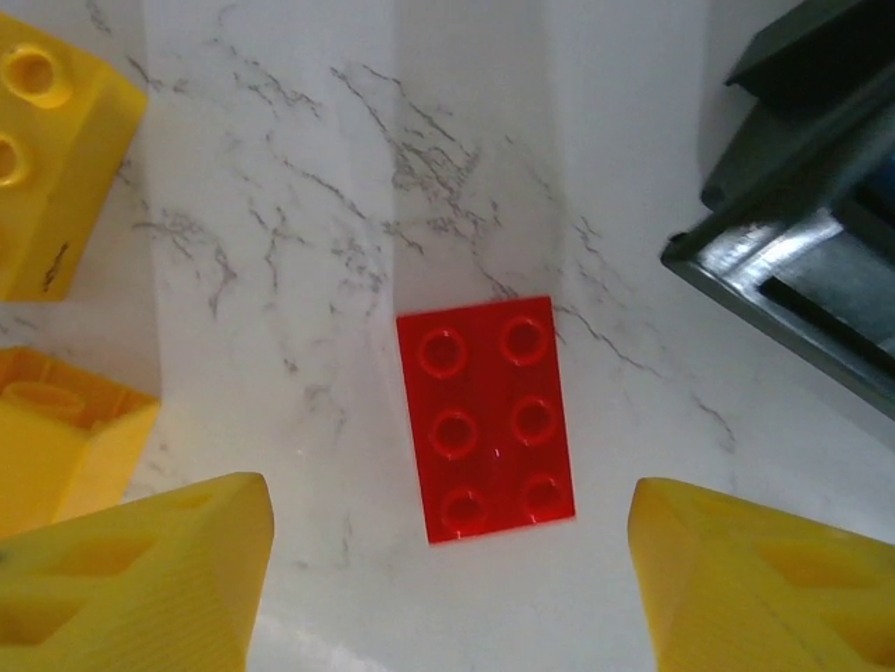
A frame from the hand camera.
**To push the small yellow lego at (76, 427) off the nearer of the photo's left and right edges, which side of it do I poke, left or right?**
right

**If a vertical line is drawn on the image halfway between the small yellow lego at (76, 427) and the red lego at (480, 363), is the small yellow lego at (76, 427) to its left or right?**
left

